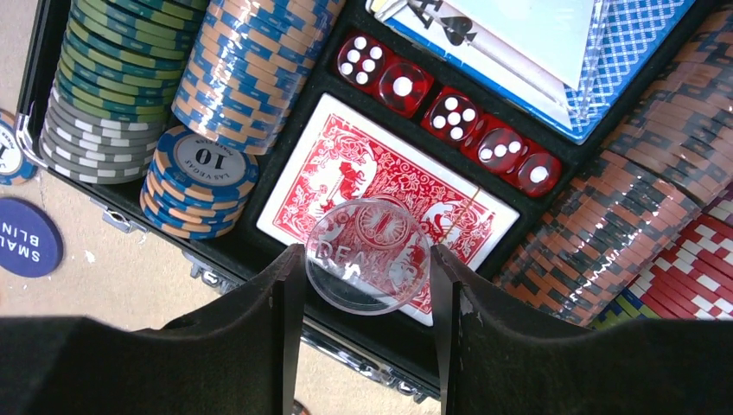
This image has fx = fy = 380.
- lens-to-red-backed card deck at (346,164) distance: 14.9 centimeters
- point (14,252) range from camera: 21.0 centimeters
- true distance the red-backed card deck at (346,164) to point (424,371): 9.3 centimeters
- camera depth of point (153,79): 13.4 centimeters
